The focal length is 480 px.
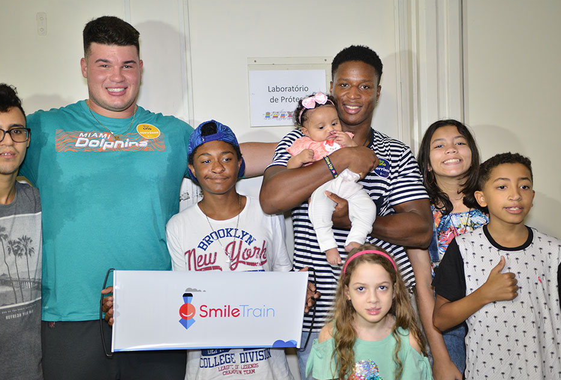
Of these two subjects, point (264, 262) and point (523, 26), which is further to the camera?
point (523, 26)

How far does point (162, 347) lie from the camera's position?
228 cm

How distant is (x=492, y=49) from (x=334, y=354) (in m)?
2.63

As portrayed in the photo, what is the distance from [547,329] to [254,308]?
1.38m

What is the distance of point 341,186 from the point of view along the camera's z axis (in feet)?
7.45

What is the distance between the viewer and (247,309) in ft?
7.56

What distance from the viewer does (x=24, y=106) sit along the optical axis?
3.23 metres

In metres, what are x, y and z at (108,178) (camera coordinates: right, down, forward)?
(-0.90, -0.06, 2.52)

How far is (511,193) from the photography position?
2.35 m

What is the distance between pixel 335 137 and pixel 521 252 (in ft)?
3.48

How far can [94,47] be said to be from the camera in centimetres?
259

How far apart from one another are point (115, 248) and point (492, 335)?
1906mm

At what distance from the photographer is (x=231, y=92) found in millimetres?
3411

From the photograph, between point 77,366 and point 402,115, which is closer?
point 77,366

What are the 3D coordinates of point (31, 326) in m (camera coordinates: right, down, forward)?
(-1.25, 0.68, 2.40)

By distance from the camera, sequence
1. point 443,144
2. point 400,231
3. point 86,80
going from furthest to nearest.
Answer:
point 86,80 → point 443,144 → point 400,231

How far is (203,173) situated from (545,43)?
111 inches

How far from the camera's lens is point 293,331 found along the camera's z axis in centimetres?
233

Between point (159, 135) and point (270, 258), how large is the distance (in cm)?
92

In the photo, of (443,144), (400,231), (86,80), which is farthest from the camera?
(86,80)

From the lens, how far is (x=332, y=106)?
253 centimetres

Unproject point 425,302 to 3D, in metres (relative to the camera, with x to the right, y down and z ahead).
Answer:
(0.79, 0.61, 2.63)
